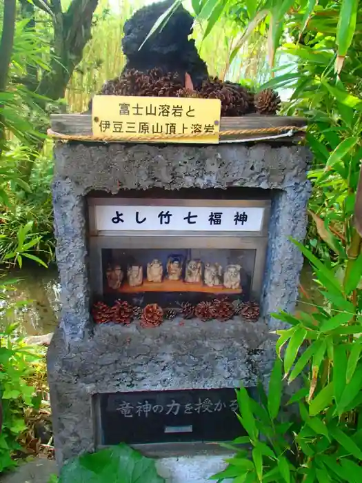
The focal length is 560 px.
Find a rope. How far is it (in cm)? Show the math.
Location: (173, 136)
Edge pixels: (49, 136), (305, 130)
Apparent span = √((305 - 49)² + (136 - 130)²) = 256 px
True span ≈ 50.8 cm
Depth = focal length · true span / apparent span = 560 · 50.8 / 256 = 111.1 cm
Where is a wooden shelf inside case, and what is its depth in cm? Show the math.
Location: (173, 288)
Edge pixels: (108, 289), (242, 289)
Apparent span = 242 - 108 = 134 px
True span ≈ 31.1 cm
Depth = focal length · true span / apparent span = 560 · 31.1 / 134 = 130.0 cm
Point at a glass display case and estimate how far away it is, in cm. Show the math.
Location: (176, 250)
Edge pixels: (91, 251), (266, 247)
Apparent span = √((266 - 91)² + (251 - 247)²) = 175 px
True span ≈ 39.3 cm
Depth = focal length · true span / apparent span = 560 · 39.3 / 175 = 125.8 cm
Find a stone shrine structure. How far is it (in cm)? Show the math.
Location: (177, 338)
Edge pixels: (127, 440), (207, 148)
Apparent span = √((207 - 127)² + (440 - 148)²) = 303 px
True span ≈ 67.2 cm
Depth = focal length · true span / apparent span = 560 · 67.2 / 303 = 124.2 cm
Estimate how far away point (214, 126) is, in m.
1.114
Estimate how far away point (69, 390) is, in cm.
123.7
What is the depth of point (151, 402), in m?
1.294
